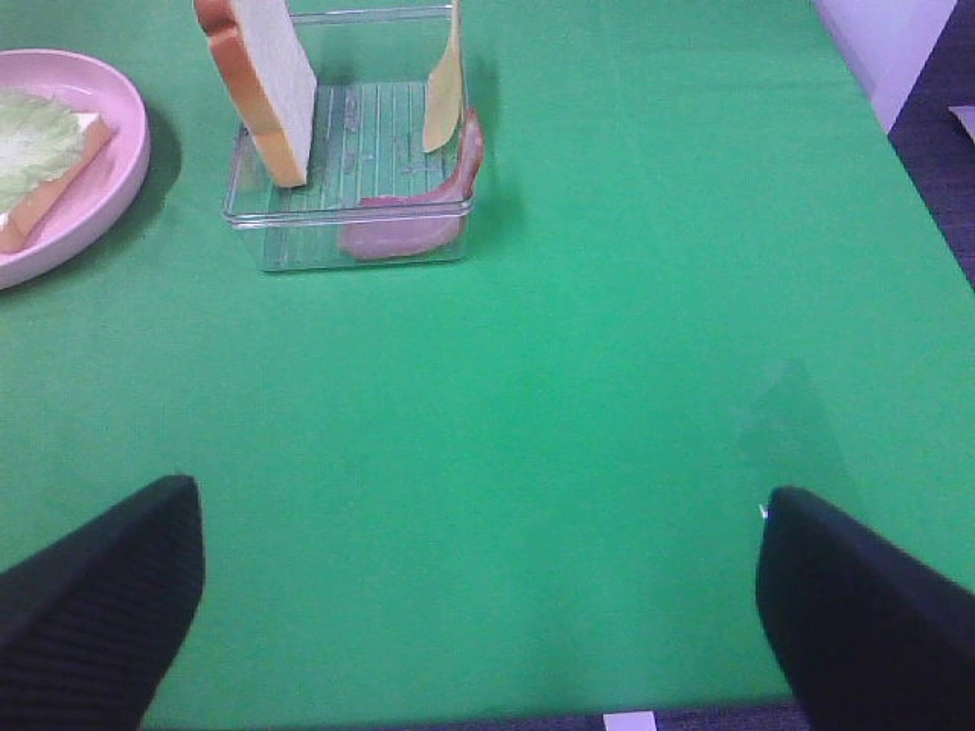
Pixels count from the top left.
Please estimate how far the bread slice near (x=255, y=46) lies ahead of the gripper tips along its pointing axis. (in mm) 342 mm ahead.
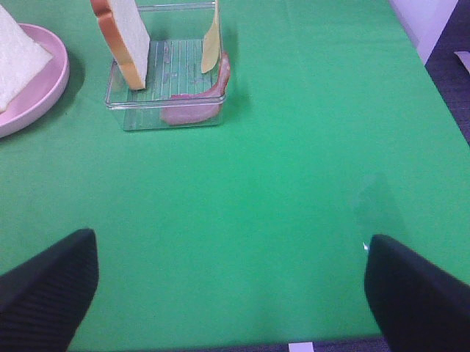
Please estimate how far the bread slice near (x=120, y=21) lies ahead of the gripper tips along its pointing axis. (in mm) 343 mm ahead.
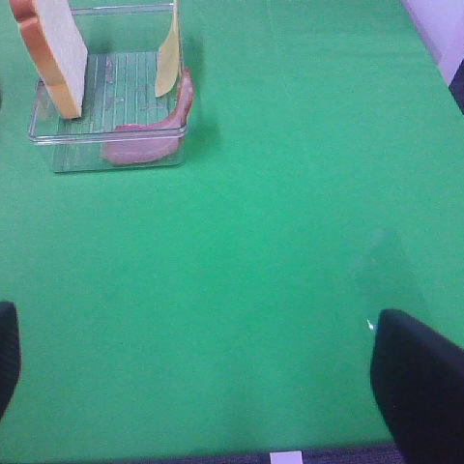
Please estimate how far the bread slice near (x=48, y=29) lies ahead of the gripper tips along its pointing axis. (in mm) 344 mm ahead.
